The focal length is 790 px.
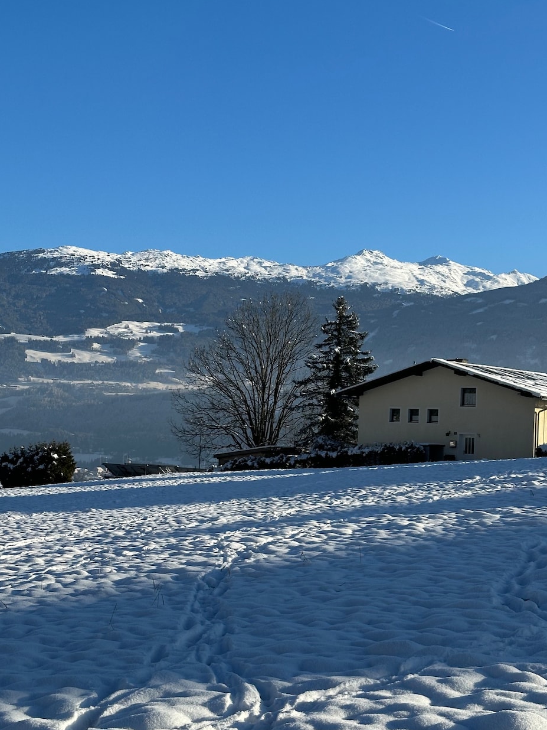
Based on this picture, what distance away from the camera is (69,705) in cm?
526

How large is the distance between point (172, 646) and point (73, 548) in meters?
6.29

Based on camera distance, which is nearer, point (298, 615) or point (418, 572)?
point (298, 615)

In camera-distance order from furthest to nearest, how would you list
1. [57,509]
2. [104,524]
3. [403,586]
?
[57,509], [104,524], [403,586]

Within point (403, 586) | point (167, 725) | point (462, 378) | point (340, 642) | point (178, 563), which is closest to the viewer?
point (167, 725)

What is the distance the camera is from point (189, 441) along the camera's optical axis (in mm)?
50607

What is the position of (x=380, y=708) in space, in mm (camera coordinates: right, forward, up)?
(687, 5077, -2194)

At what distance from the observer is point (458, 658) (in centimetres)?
603

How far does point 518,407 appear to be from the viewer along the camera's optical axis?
40565 mm

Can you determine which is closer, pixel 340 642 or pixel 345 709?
pixel 345 709

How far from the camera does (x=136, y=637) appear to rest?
6979 mm

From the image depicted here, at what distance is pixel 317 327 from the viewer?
54.8 metres

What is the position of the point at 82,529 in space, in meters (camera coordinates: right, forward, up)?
(-3.60, 15.14, -3.11)

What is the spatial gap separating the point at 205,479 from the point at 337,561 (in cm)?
1995

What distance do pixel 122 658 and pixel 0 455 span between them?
111ft

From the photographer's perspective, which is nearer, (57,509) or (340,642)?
(340,642)

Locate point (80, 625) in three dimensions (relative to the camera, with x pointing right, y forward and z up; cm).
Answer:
(-180, 749, -244)

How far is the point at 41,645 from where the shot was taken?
22.5 feet

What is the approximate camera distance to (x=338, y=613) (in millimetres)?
7515

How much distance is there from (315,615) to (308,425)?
42898 mm

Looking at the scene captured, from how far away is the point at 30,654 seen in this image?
6588mm

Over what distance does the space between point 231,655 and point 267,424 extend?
42509 millimetres

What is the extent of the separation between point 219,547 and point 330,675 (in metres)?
6.07
